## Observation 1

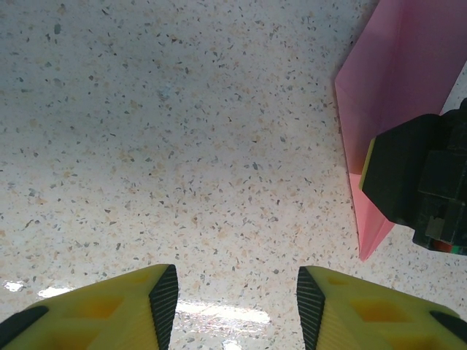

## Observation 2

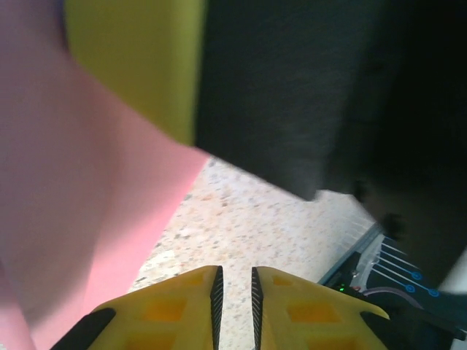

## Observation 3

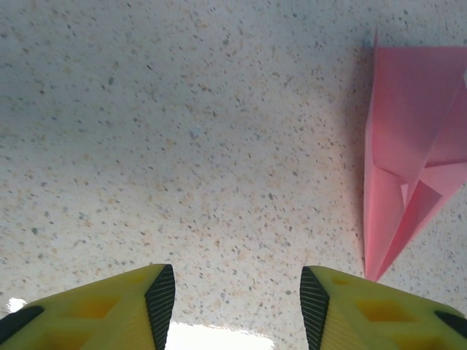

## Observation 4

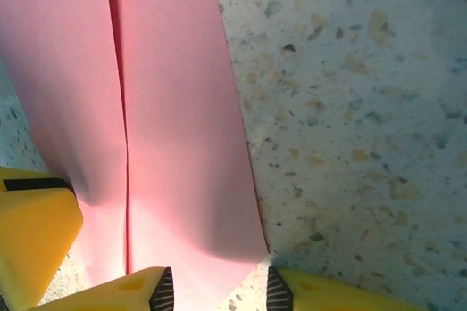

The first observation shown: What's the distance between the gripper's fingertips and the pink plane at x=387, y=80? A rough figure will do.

0.20 m from the fingertips.

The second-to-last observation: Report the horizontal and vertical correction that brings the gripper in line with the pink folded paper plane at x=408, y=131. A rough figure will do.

0.13 m to the right and 0.00 m up in the gripper's own frame.

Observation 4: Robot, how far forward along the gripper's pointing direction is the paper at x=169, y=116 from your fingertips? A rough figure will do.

0.02 m in the pointing direction.

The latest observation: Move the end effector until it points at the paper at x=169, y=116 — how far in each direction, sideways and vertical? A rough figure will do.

0.01 m to the left and 0.04 m up, roughly.

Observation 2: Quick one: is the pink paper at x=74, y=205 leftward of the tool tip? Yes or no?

yes

